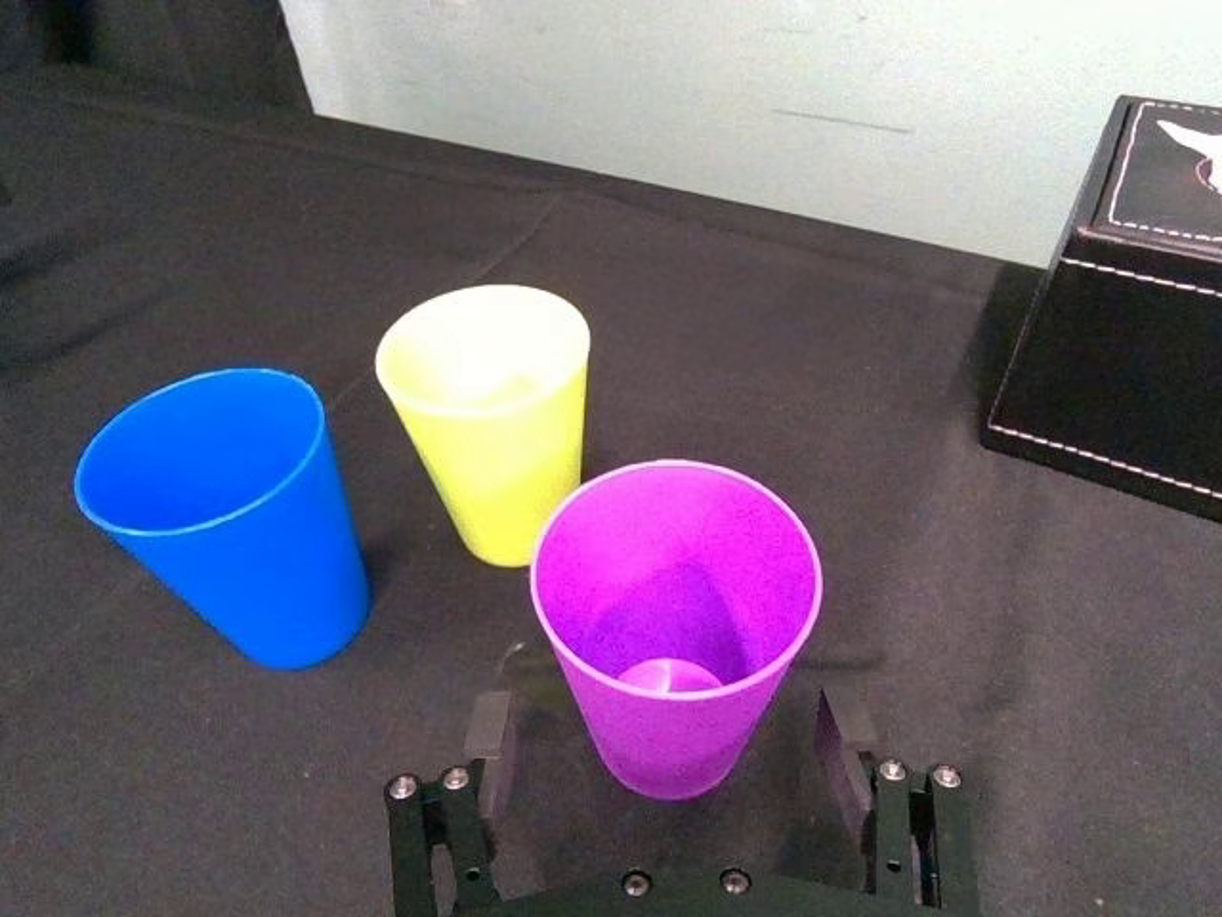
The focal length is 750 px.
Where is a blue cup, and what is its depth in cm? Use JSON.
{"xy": [210, 478], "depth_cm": 23.3}
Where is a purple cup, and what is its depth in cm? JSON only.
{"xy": [676, 577], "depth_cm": 21.3}
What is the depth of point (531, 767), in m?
0.218
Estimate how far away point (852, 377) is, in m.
0.334
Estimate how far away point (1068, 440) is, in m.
0.280
